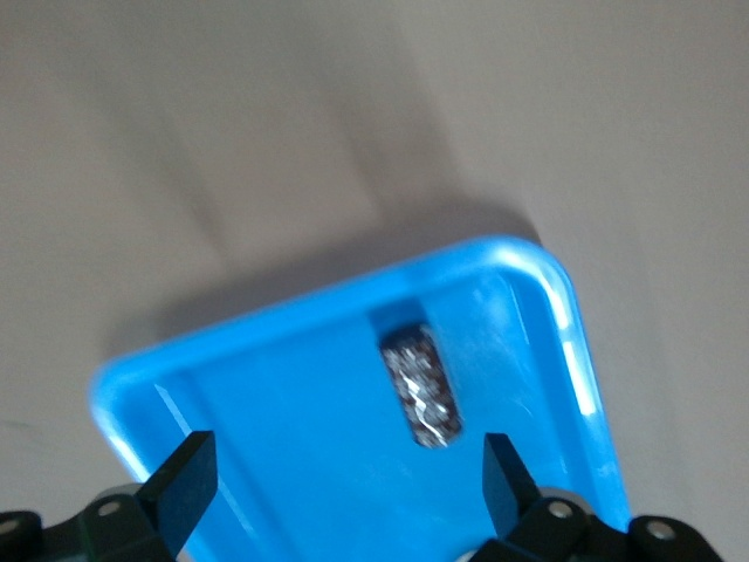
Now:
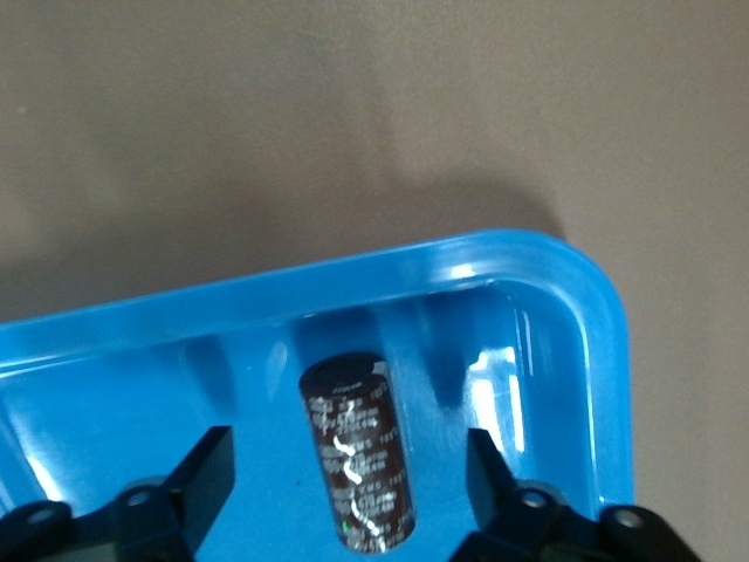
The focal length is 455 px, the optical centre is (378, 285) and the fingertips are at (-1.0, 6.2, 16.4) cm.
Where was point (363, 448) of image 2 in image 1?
[421, 379]
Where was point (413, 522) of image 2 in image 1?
[461, 427]
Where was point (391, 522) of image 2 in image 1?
[446, 427]
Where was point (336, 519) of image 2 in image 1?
[411, 426]
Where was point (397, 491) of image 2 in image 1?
[448, 407]
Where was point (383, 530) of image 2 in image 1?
[442, 433]
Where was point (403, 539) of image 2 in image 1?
[455, 437]
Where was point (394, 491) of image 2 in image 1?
[446, 407]
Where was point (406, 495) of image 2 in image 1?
[454, 409]
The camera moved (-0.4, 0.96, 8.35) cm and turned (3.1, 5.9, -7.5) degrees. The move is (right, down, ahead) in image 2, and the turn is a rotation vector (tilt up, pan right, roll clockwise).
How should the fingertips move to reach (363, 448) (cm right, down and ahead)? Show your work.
Match in image 1: (421, 379)
Lens distortion: small
Corrected for the turn = (421, 379) rotated by (-3.1, -5.9, 7.5) degrees = (360, 406)
Parallax in y = 406 - 448 = -42 px
Pixels from centre = 406 - 285 = 121 px
Depth = (focal length * move down - pixels from centre * move ahead) / parallax = (455 * 0.96 - 121 * 8.35) / (-42) = (436.8 - 1010.35) / (-42) = -573.55 / (-42) = 13.7 cm
Right of the camera = (x - centre x) * depth / focal length = (363 - 378) * 13.7 / 455 = -0.5 cm
Down from the camera = (y - centre y) * depth / focal length = (448 - 285) * 13.7 / 455 = 4.9 cm
From the fingertips = (right, down, depth) - fingertips = (-0.5, 4.9, 13.7) - (-1.0, 6.2, 16.4) = (0.5, -1.3, -2.7) cm
Between the fingers? maybe
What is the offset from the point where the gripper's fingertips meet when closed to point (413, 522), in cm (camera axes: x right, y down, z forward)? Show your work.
Match in image 1: (461, 427)
Lens distortion: small
Corrected for the turn = (461, 427) rotated by (-3.1, -5.9, 7.5) degrees = (394, 459)
Parallax in y = 459 - 522 = -63 px
Pixels from centre = 459 - 285 = 174 px
Depth = (focal length * move down - pixels from centre * move ahead) / parallax = (455 * 0.96 - 174 * 8.35) / (-63) = (436.8 - 1452.9) / (-63) = -1016.1 / (-63) = 16.1 cm
Right of the camera = (x - centre x) * depth / focal length = (413 - 378) * 16.1 / 455 = 1.2 cm
Down from the camera = (y - centre y) * depth / focal length = (522 - 285) * 16.1 / 455 = 8.4 cm
From the fingertips = (right, down, depth) - fingertips = (1.2, 8.4, 16.1) - (-1.0, 6.2, 16.4) = (2.2, 2.2, -0.3) cm
Between the fingers? no
